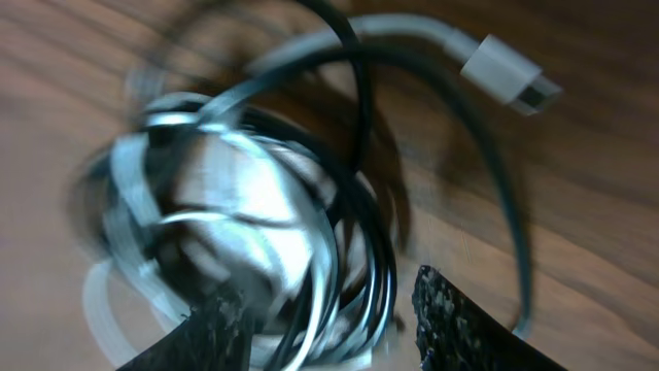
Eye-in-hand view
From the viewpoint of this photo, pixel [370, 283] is 0.125 meters away.
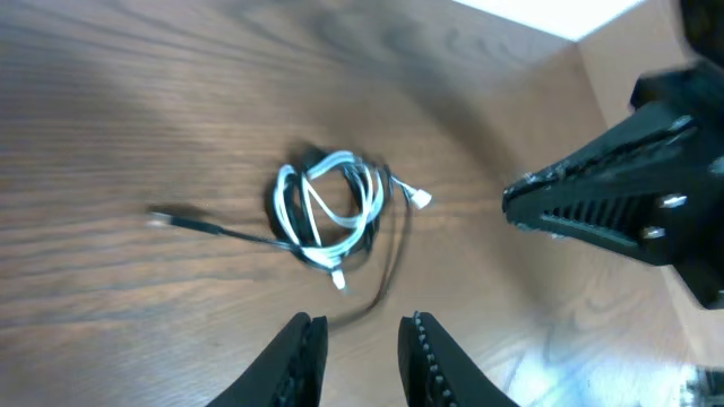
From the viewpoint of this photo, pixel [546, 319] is 0.519 meters away.
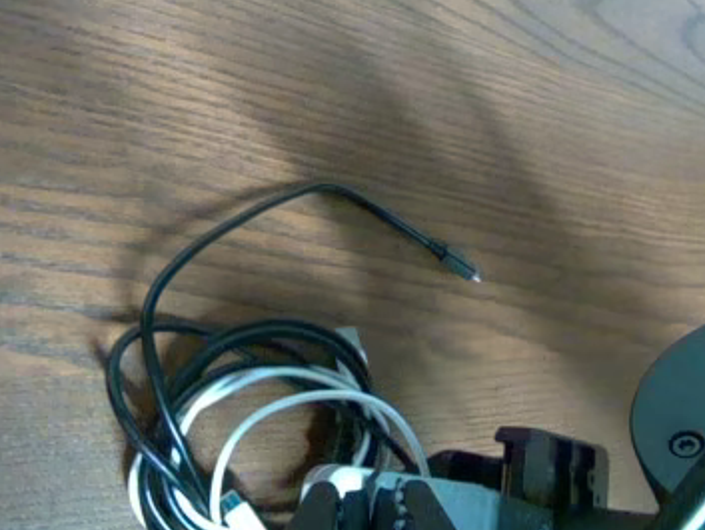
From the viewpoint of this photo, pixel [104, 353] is 0.249 meters away.
